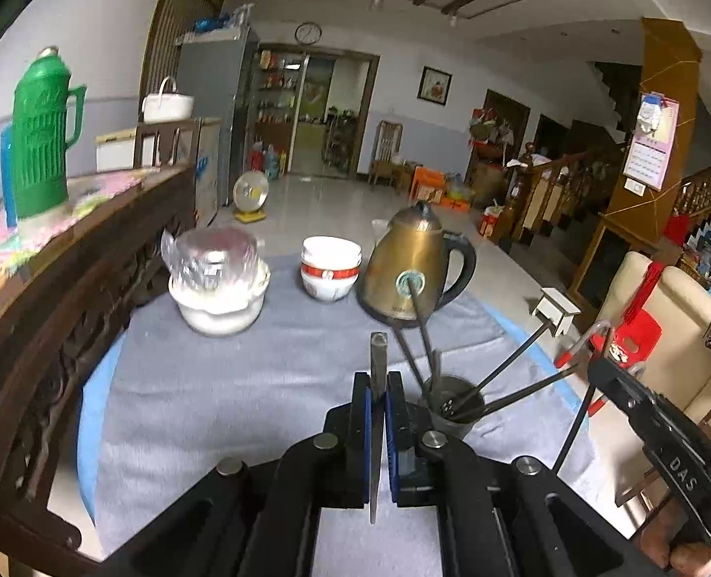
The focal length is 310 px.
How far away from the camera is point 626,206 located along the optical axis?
56.56 inches

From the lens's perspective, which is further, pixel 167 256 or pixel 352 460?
pixel 167 256

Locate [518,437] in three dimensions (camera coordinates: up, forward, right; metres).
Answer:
(-0.231, 0.386, 0.252)

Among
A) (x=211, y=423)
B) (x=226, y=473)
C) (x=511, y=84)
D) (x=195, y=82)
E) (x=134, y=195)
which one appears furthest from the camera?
(x=511, y=84)

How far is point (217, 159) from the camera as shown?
2237mm

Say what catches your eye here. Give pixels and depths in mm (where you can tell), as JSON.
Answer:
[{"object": "grey cloth", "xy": [213, 399], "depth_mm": 375}, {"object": "green thermos", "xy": [42, 135]}, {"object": "dark metal holder cup", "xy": [454, 404], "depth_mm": 338}, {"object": "small white stool", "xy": [557, 309], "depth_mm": 1699}, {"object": "brass kettle", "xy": [413, 265], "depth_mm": 531}, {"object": "dark wooden sideboard", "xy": [74, 280]}]

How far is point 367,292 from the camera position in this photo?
59.3 cm

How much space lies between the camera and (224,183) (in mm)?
2533

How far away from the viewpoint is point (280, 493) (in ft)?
0.185

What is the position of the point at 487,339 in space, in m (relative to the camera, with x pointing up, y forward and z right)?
(-0.106, 0.595, 0.276)

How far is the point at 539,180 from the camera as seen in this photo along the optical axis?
2600mm

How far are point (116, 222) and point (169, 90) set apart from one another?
60.26 inches

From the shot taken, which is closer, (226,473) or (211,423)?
(226,473)

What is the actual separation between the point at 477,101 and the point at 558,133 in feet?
6.068

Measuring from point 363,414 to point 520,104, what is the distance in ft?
18.914

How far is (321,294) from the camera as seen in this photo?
591 mm

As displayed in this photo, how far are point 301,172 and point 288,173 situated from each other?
0.272m

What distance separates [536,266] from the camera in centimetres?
247.7
